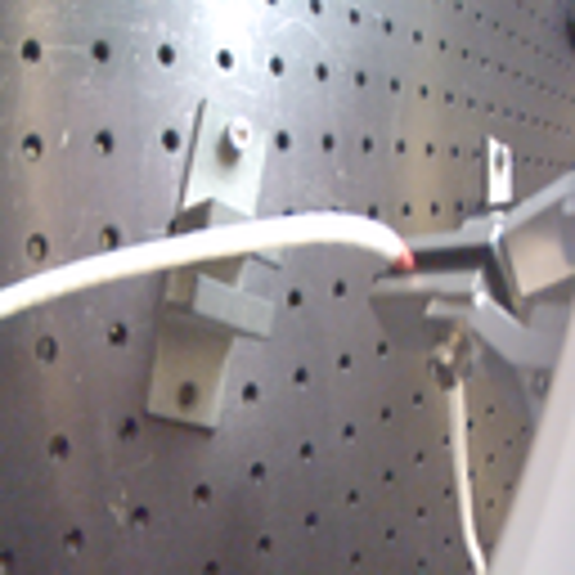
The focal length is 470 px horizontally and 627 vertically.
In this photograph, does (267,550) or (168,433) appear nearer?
(168,433)

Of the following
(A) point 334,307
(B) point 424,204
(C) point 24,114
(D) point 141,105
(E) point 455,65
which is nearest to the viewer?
(C) point 24,114

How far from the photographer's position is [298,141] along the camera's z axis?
19.1cm

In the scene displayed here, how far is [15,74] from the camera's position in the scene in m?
0.13

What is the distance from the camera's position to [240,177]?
0.17 m

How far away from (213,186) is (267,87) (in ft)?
0.14

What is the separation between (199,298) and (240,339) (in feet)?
0.14

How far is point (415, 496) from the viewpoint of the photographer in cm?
23.3

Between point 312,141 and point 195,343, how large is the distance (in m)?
0.08

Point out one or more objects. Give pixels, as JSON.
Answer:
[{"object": "cable", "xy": [204, 253]}]

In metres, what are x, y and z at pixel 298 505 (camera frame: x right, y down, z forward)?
(0.003, 0.067, 0.189)

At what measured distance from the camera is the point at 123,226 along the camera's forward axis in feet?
0.49

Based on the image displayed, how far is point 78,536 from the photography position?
140 millimetres

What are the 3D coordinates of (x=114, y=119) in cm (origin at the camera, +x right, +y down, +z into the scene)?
(-5.9, -4.3, 14.6)

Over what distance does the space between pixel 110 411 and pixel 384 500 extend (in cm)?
13.7

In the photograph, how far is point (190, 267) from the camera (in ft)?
0.50

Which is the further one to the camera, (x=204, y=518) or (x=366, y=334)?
(x=366, y=334)

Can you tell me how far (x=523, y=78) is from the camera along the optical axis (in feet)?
1.05
